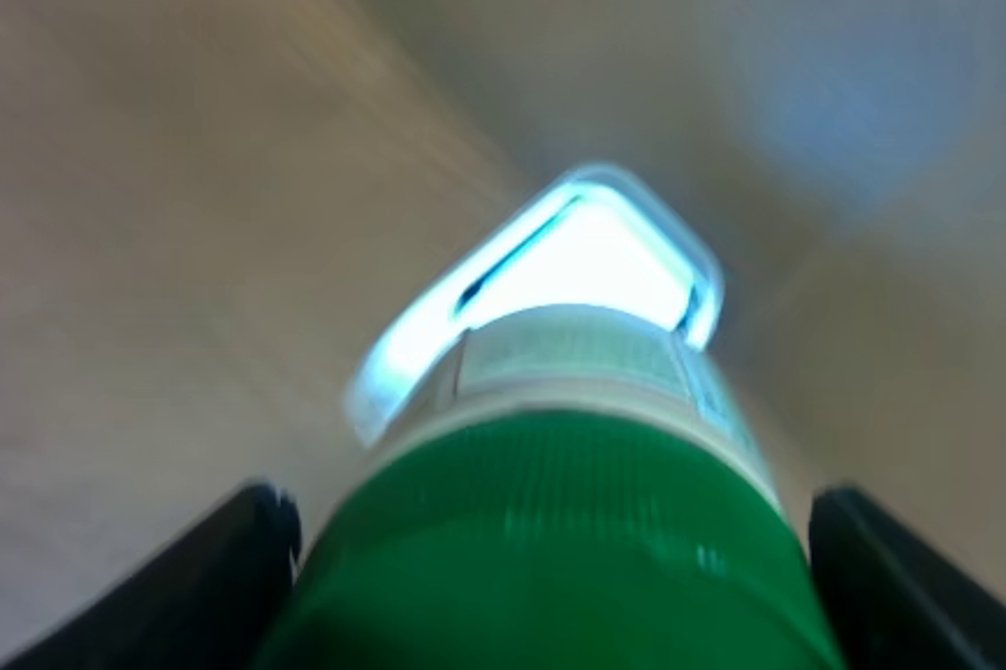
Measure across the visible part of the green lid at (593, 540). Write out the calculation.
Actual size ≈ 5.0 cm
Edge pixels: (317, 542), (792, 539)
Apparent size = √((792 - 317)² + (542 - 539)²) = 475 px
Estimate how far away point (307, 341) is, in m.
0.338
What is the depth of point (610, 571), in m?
0.068
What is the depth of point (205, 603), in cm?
6.5
